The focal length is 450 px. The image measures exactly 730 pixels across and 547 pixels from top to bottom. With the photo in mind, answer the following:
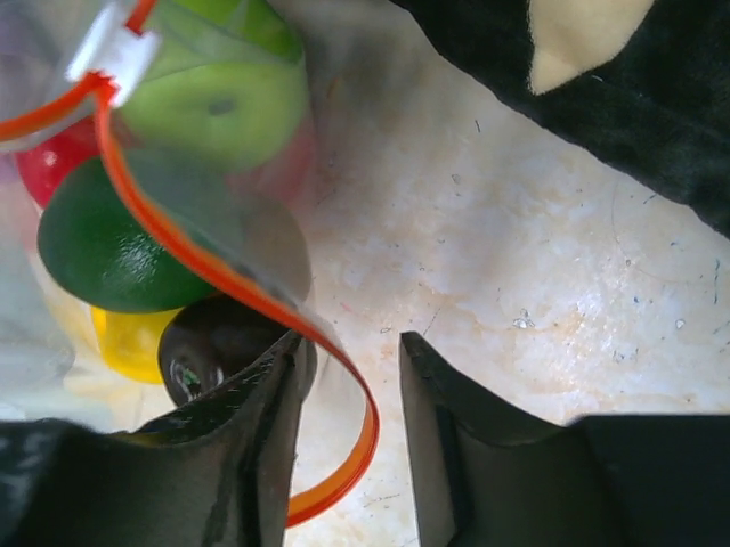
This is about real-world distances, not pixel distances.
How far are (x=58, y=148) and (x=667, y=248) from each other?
0.31 metres

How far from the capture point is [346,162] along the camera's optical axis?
28.3 centimetres

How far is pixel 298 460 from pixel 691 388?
267 millimetres

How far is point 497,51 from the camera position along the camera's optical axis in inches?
7.00

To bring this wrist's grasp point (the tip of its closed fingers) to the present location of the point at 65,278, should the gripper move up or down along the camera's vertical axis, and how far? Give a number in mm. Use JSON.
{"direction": "up", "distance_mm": 20}

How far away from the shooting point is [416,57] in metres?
0.26

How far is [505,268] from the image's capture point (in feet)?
0.88

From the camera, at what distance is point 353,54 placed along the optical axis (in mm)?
267

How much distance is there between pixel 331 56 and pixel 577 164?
0.16m

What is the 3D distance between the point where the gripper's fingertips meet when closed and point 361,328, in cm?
15.6

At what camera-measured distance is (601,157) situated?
0.647ft

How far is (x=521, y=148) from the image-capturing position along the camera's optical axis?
250 mm

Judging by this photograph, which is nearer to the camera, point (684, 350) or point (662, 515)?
point (662, 515)

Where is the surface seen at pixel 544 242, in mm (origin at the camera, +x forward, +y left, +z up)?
(257, -104, 20)

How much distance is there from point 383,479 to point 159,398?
19.4 centimetres

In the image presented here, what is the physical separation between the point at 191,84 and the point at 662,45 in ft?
0.52

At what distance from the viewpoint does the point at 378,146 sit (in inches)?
10.81

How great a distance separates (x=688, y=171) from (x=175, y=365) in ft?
0.71

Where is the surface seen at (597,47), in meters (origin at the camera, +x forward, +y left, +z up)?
(0.152, -0.080, 0.079)

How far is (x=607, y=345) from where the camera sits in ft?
0.85

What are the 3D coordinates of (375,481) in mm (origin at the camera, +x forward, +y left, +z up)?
(327, -8, -150)

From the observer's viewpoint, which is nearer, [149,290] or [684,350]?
[149,290]

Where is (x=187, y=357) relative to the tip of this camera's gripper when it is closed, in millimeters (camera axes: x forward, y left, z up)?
(16, 62, -9)

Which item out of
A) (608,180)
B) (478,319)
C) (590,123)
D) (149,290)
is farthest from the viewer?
(478,319)

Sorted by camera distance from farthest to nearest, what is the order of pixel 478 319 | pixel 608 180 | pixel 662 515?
pixel 478 319
pixel 608 180
pixel 662 515

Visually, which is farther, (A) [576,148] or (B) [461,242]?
(B) [461,242]

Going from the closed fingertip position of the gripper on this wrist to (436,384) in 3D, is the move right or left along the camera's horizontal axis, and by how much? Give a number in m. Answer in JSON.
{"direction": "right", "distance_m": 0.019}
